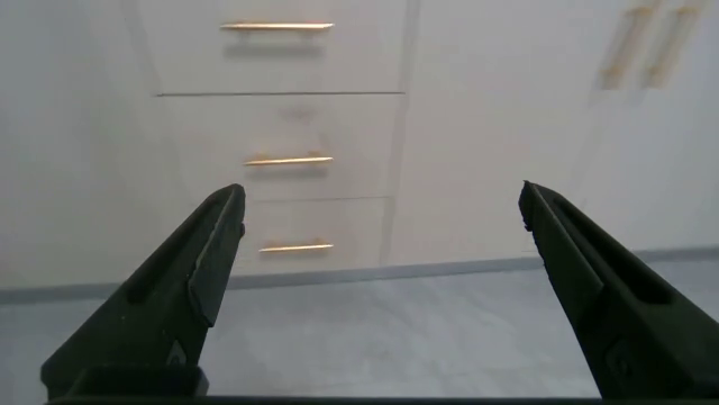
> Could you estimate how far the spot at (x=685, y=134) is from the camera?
About 0.782 m
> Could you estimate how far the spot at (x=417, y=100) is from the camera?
About 0.663 m
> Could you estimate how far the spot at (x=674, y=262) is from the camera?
About 1.088 m
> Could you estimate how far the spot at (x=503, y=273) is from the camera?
About 1.026 m
